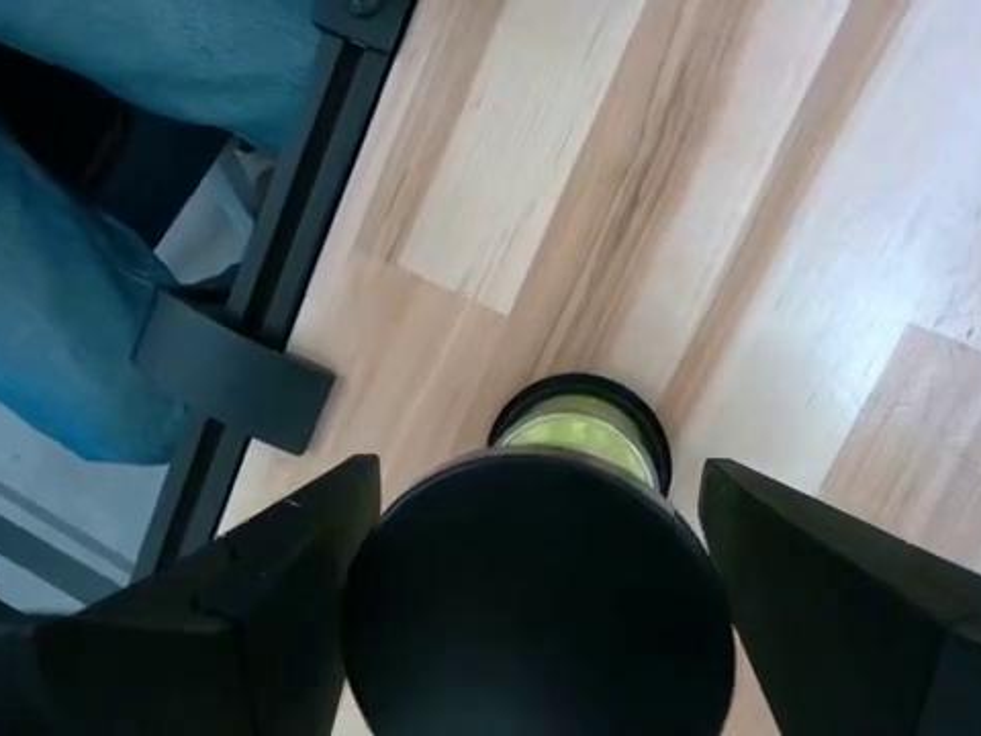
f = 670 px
**Question:** If you cropped inward from the right edge of this photo, which would be cut off first, the short black-ended cylinder at [540, 602] or the black frame rail at [264, 307]?
**Answer:** The short black-ended cylinder.

**Question:** If a tape measure were stretched from the black frame rail at [264, 307] to the short black-ended cylinder at [540, 602], which way would it unroll in the image, right or left?
**Answer:** Right.

**Question:** Would `dist(the short black-ended cylinder at [540, 602]) < dist(the black frame rail at [264, 307])` evaluate to true, with dist measured from the camera?
**Answer:** Yes.

**Question:** Scrolling through this picture from its upper end, which of the black frame rail at [264, 307] or the short black-ended cylinder at [540, 602] do you come across first?
**Answer:** The black frame rail.

